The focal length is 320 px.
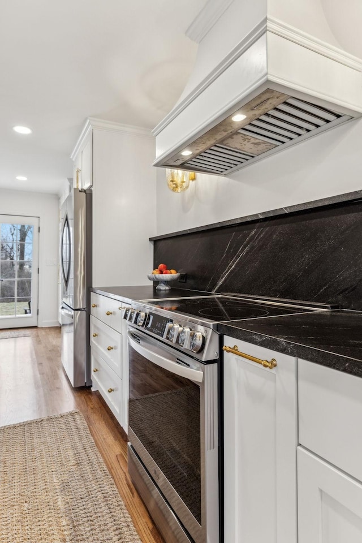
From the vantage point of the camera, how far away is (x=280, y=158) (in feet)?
5.46

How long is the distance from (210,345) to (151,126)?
2.60 m

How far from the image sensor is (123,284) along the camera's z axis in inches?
121

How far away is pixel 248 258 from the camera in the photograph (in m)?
1.89

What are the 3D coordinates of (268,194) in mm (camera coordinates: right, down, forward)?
(480, -424, 1758)

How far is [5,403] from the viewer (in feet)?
8.52

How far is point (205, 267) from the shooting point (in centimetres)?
234

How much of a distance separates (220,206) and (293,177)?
2.19 feet

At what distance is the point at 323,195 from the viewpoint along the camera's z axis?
143cm

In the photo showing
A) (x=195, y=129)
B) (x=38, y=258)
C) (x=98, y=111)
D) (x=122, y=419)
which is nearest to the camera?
(x=195, y=129)

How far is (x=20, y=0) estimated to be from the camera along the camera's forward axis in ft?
5.28

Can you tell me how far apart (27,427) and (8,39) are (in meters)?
2.46

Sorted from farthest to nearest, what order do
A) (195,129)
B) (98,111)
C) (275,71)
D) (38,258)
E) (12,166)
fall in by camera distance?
(38,258) > (12,166) > (98,111) > (195,129) > (275,71)

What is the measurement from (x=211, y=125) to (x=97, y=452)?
1.89m

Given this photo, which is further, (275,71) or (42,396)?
(42,396)

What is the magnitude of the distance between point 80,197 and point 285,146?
1921 millimetres

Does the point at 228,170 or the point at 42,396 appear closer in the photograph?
the point at 228,170

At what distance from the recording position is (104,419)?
2.31 meters

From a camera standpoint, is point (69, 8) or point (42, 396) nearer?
point (69, 8)

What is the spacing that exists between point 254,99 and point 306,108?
23 cm

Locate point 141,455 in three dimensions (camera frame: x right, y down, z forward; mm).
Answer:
(-187, 876, 1523)

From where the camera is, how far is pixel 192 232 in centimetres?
249

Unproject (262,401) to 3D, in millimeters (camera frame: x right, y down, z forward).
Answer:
(217, 346, 850)
